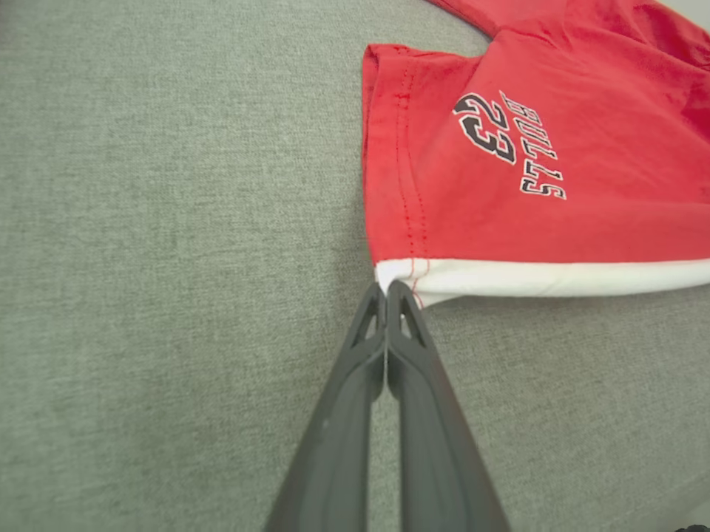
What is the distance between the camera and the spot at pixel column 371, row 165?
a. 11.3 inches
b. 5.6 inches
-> b.
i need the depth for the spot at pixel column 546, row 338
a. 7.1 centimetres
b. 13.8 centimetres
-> b.
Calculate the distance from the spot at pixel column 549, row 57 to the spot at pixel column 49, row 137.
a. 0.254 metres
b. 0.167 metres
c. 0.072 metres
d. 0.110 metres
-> a.
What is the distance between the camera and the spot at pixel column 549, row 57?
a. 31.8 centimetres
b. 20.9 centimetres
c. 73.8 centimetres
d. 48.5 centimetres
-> b.
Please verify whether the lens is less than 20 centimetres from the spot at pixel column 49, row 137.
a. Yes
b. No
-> a.
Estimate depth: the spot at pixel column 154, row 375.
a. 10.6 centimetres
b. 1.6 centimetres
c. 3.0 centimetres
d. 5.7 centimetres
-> a.
